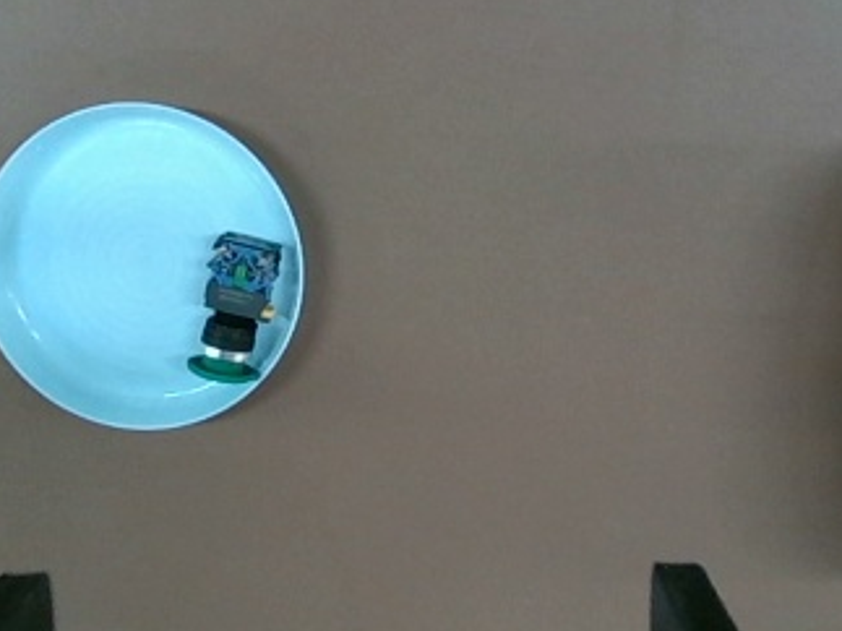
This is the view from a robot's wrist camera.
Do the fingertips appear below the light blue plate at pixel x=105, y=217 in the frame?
Yes.
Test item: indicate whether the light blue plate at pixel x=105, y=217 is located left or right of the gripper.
Left.
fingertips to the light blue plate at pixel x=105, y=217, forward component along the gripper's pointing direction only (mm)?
407 millimeters.
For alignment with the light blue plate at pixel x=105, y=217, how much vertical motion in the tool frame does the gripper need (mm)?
19 millimeters up.
